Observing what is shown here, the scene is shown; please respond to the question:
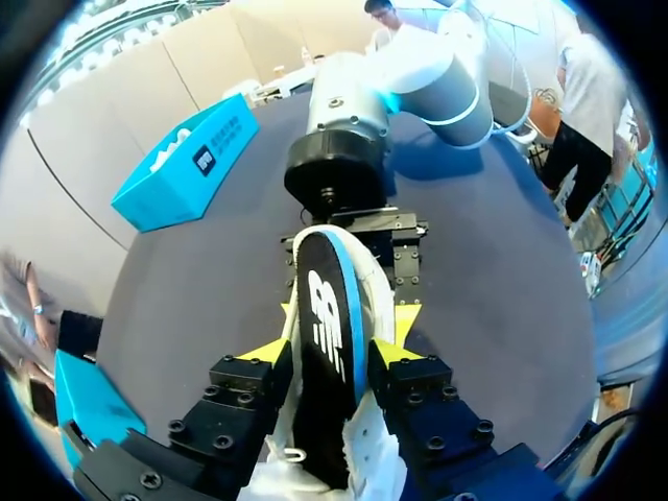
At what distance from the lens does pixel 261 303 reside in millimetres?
251

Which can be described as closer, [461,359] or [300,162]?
[300,162]

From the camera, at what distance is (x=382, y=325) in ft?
0.377

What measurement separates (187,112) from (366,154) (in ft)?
7.823

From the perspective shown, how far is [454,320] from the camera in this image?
0.188 m

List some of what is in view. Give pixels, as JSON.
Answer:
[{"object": "black insole", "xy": [326, 312]}]

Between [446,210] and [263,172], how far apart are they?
1.107 feet

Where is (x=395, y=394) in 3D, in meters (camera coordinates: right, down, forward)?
(0.022, 0.050, 0.066)

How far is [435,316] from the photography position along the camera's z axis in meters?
0.196

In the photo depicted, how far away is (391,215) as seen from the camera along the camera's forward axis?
0.171 m

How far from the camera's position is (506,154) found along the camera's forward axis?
28.9 centimetres

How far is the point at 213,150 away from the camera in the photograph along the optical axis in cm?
39.4

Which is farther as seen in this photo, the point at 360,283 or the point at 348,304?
the point at 360,283

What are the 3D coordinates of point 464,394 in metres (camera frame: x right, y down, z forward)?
(0.123, 0.129, 0.148)

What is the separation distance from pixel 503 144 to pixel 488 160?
0.096 metres

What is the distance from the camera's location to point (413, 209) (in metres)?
0.271

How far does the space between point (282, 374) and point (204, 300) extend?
0.244 m

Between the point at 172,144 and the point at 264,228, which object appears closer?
the point at 264,228
